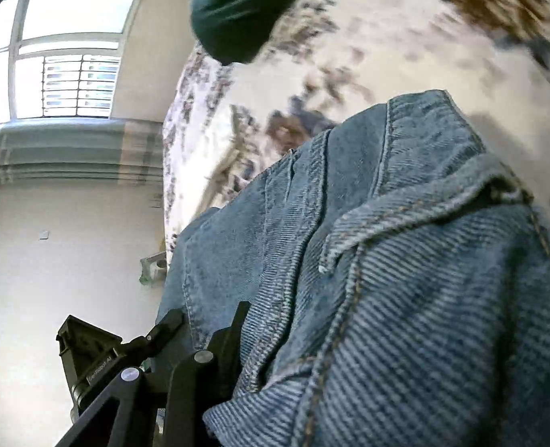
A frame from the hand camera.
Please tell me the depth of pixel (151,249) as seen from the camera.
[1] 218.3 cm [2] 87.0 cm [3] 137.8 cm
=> [1]
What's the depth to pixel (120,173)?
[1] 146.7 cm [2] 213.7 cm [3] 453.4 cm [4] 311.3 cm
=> [2]
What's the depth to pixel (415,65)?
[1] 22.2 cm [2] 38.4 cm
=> [1]
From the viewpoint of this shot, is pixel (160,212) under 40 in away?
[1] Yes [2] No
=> [2]
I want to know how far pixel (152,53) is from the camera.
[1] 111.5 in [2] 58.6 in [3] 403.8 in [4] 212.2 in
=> [2]
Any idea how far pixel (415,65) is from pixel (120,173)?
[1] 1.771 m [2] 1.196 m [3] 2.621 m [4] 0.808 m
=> [3]
